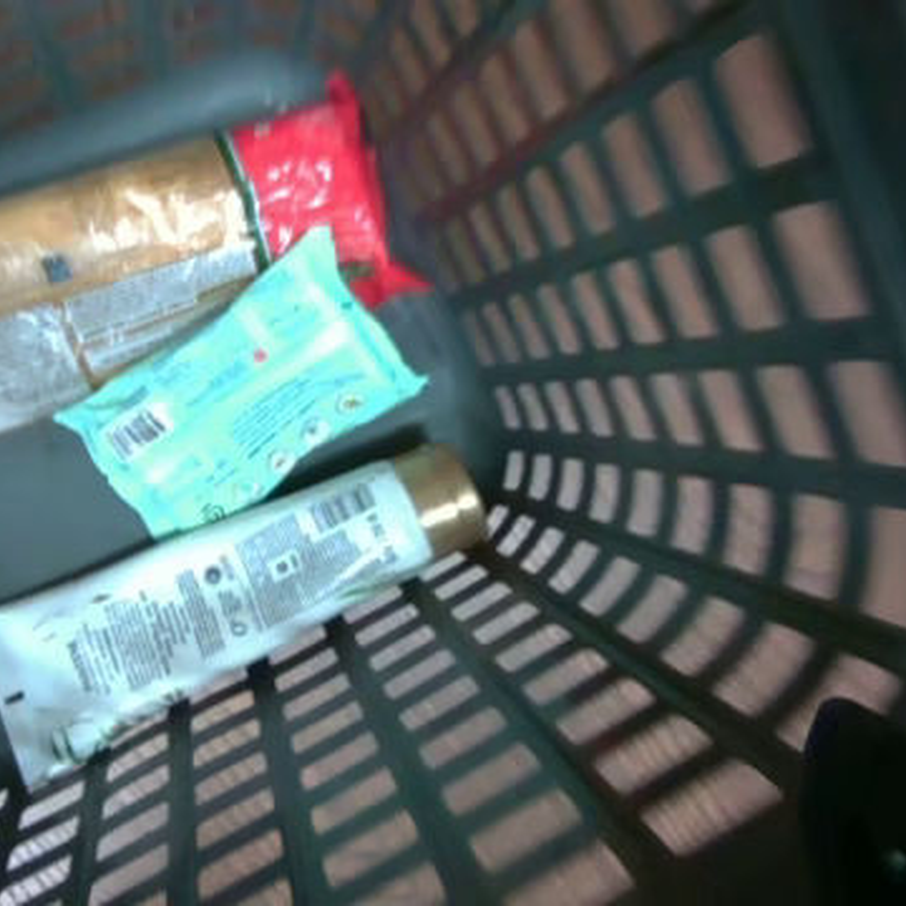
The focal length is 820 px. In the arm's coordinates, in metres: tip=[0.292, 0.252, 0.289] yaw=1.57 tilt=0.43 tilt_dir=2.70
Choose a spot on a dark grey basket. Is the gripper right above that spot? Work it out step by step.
Dark grey basket: pixel (766, 411)
Spot straight below the gripper: (239, 493)
Error right in the image: about 0.121 m
Error up in the image: about 0.038 m
Image right, in the arm's axes = (cos(yaw), sin(yaw)) = (cos(1.57), sin(1.57)) = (0.001, 1.000)
Image up, in the arm's axes = (-sin(yaw), cos(yaw)) = (-1.000, 0.001)
Move = error right * image right + error up * image up = 0.121 * (0.001, 1.000) + 0.038 * (-1.000, 0.001) = (-0.038, 0.121) m
Target = tip + move = (0.292, 0.252) + (-0.038, 0.121) = (0.254, 0.373) m
Distance to move = sqrt((-0.038)^2 + 0.121^2) = 0.127 m
Lined up (within 0.02 m)? 0.127 >= 0.02, so no
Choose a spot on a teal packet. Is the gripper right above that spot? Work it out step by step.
Teal packet: pixel (200, 426)
Spot straight below the gripper: (239, 493)
Error right in the image: about -0.016 m
Error up in the image: about 0.028 m
Image right, in the arm's axes = (cos(yaw), sin(yaw)) = (cos(1.57), sin(1.57)) = (0.001, 1.000)
Image up, in the arm's axes = (-sin(yaw), cos(yaw)) = (-1.000, 0.001)
Move = error right * image right + error up * image up = -0.016 * (0.001, 1.000) + 0.028 * (-1.000, 0.001) = (-0.028, -0.016) m
Target = tip + move = (0.292, 0.252) + (-0.028, -0.016) = (0.264, 0.236) m
Distance to move = sqrt((-0.028)^2 + (-0.016)^2) = 0.032 m
Lined up (within 0.02 m)? 0.032 >= 0.02, so no
